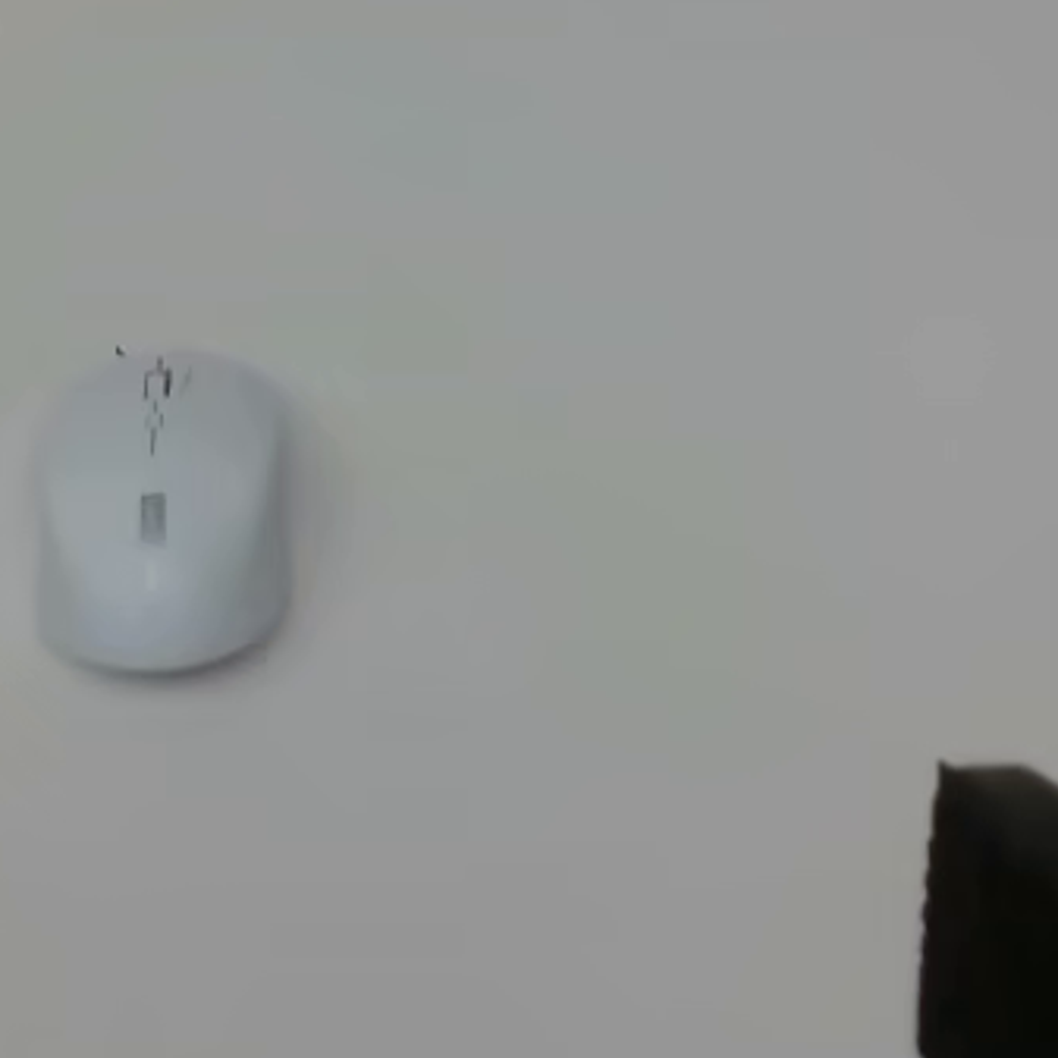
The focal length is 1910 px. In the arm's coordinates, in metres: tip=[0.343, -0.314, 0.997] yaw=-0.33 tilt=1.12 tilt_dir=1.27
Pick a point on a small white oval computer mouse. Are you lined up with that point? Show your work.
Small white oval computer mouse: pixel (158, 532)
Going straight down, the gripper lands: below the image
Offset right in the image ≈ -0.032 m
Offset up in the image ≈ 0.206 m
Image right, in the arm's axes = (cos(yaw), sin(yaw)) = (cos(-0.33), sin(-0.33)) = (0.946, -0.324)
Image up, in the arm's axes = (-sin(yaw), cos(yaw)) = (0.324, 0.946)
Move = offset right × image right + offset up × image up = -0.032 × (0.946, -0.324) + 0.206 × (0.324, 0.946) = (0.036, 0.205) m
Target = tip + move = (0.343, -0.314) + (0.036, 0.205) = (0.379, -0.109) m
Distance to move = √(0.036² + 0.205²) = 0.208 m
Lined up (within 0.02 m)? 0.208 ≥ 0.02, so no
